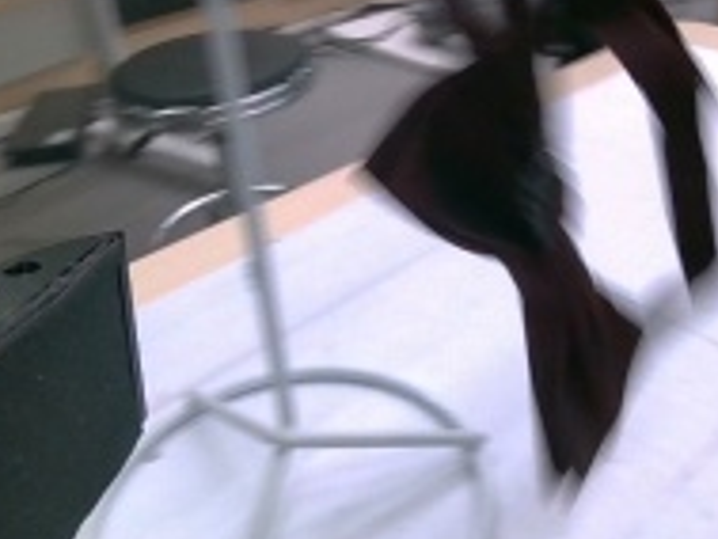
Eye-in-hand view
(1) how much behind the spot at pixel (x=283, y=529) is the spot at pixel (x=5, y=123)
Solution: 213 centimeters.
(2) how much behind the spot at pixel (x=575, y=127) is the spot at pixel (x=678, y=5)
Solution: 214 centimeters.
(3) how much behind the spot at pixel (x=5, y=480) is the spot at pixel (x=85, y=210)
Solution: 184 centimeters.
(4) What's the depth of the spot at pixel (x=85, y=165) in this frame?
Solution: 212 centimeters.
